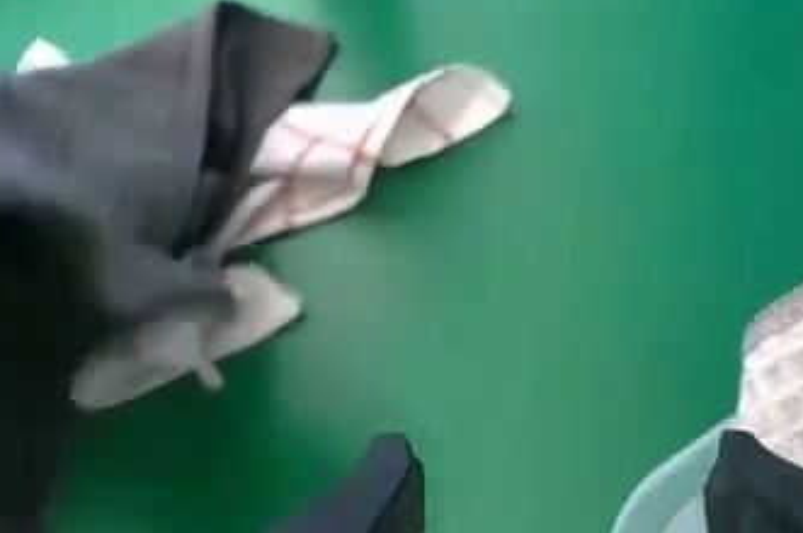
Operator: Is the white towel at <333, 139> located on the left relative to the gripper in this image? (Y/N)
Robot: Y
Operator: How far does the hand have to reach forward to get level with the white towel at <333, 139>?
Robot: Around 0.340 meters forward.
